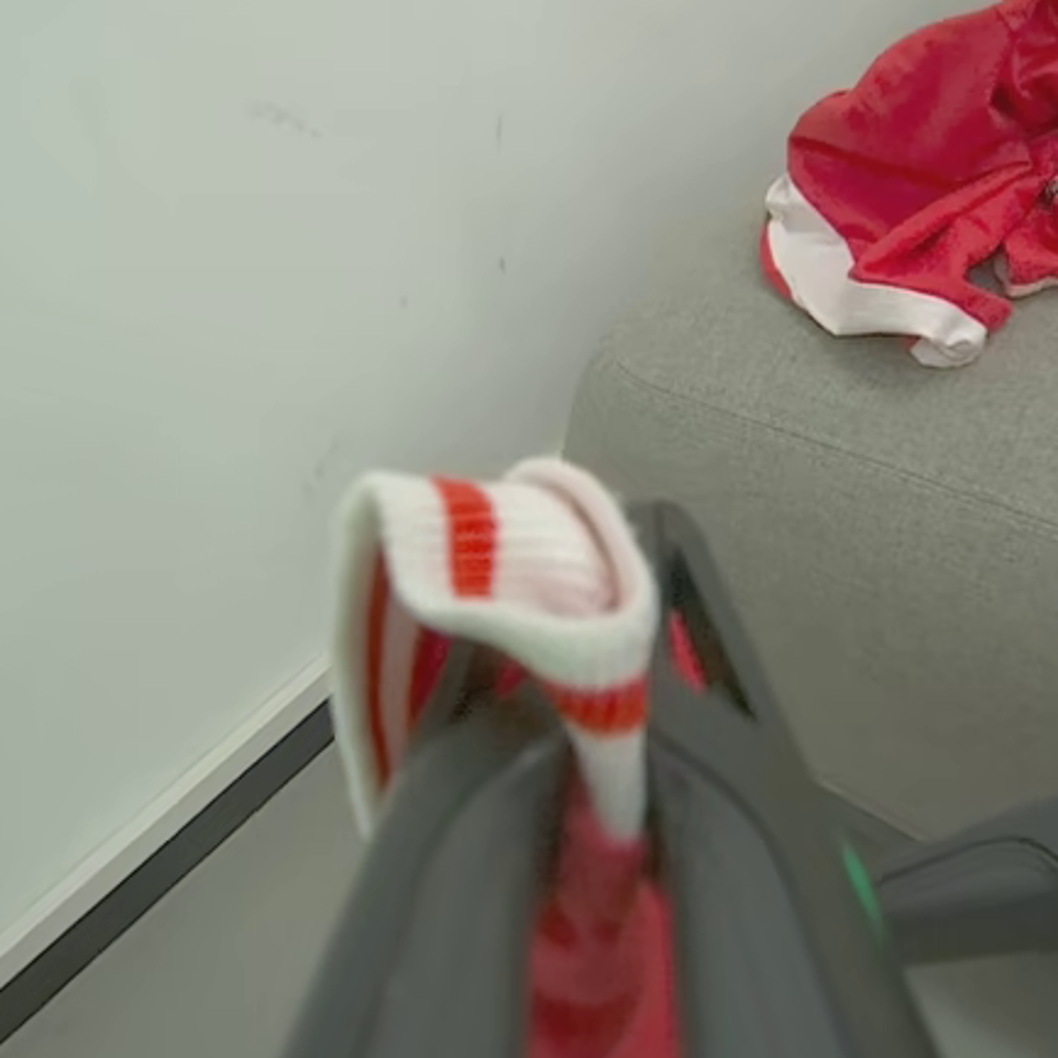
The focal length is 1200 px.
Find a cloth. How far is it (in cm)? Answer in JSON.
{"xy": [1020, 142], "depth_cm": 56.7}
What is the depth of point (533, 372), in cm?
95.0
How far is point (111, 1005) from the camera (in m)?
0.758
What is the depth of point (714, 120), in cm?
102.2
